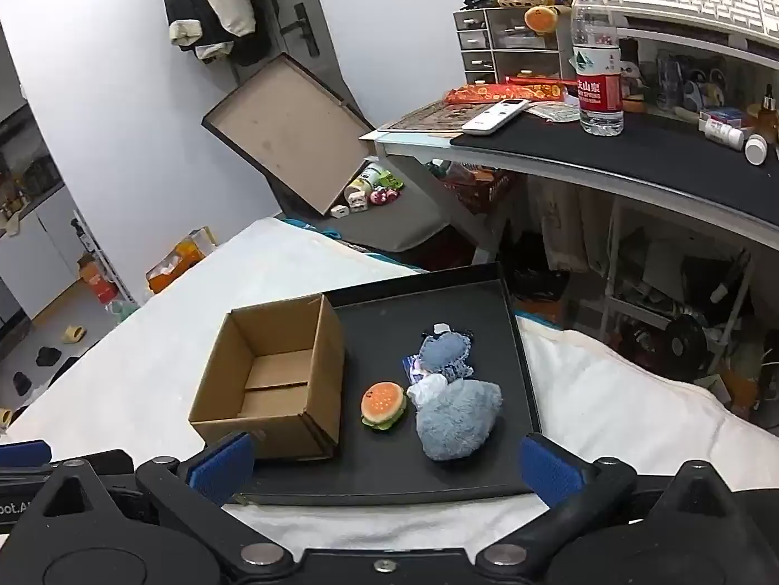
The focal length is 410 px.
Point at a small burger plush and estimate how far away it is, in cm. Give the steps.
Position in the image: (383, 404)
Edges: (371, 428), (394, 383)
Size in the image = √((394 − 371)² + (428 − 383)²) = 51 px
True size ≈ 6.2 cm
Distance from the camera = focal length × true size ÷ size in the image = 410 × 6.2 ÷ 51 = 49.8 cm
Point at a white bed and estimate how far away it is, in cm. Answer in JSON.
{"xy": [651, 413], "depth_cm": 39.7}
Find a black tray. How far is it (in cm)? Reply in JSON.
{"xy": [374, 482], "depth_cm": 44.0}
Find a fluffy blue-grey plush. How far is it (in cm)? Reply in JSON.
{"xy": [457, 421], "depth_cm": 39.4}
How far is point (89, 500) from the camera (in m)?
0.064
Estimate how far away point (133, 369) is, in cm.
71.8
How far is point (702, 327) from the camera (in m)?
0.598
